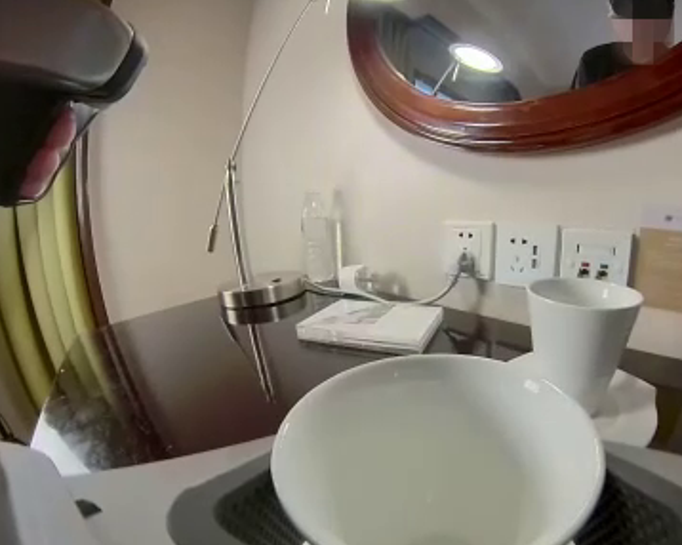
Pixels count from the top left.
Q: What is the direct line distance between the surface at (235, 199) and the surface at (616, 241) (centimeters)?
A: Best guess: 66.8cm.
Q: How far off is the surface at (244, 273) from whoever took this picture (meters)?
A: Maybe 0.645m.
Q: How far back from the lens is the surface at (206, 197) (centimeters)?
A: The depth is 116.9cm.
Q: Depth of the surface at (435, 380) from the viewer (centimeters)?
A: Depth: 9.2cm.
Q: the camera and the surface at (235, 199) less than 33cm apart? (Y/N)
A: N
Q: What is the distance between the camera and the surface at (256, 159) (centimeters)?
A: The depth is 110.4cm.
